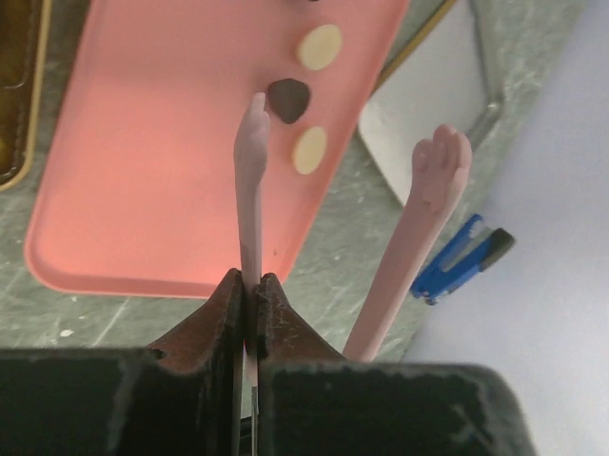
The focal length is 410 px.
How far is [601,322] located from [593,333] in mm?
18

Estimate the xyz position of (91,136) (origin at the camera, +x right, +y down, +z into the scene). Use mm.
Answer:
(-128, -55, 238)

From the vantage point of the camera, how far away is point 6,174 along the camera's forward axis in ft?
0.589

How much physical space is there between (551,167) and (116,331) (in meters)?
0.600

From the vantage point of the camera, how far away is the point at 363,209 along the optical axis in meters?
0.440

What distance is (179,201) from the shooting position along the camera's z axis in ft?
0.968

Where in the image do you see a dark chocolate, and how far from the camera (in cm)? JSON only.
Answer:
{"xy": [288, 98], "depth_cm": 29.9}

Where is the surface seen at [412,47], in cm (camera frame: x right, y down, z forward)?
(9.6, -16.1, 37.5)

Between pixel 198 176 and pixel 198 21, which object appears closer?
pixel 198 21

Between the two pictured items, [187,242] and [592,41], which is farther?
[592,41]

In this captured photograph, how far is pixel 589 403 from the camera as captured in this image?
1.780ft

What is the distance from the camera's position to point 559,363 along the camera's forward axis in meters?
0.571

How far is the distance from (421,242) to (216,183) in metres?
0.216

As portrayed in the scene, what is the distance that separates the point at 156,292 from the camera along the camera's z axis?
309 mm

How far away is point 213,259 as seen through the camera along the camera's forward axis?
33.9 centimetres

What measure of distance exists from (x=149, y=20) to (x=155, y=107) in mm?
50

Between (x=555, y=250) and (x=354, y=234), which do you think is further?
(x=555, y=250)

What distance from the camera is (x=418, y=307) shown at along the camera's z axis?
0.629 metres
